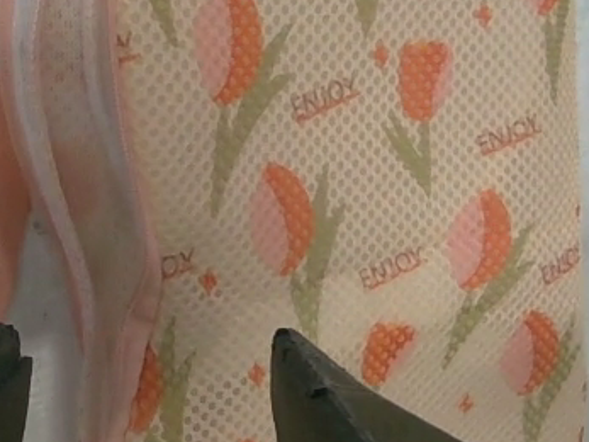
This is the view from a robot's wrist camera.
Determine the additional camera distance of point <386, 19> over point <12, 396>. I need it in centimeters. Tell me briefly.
Depth difference is 8.3 cm.

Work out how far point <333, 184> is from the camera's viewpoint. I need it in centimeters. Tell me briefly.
Point <333, 184> sits about 20.4 cm away.

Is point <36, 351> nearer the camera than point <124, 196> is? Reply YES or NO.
NO

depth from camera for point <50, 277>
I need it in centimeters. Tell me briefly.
Depth: 19.8 cm.

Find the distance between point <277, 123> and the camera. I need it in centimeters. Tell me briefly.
Depth: 19.2 cm.

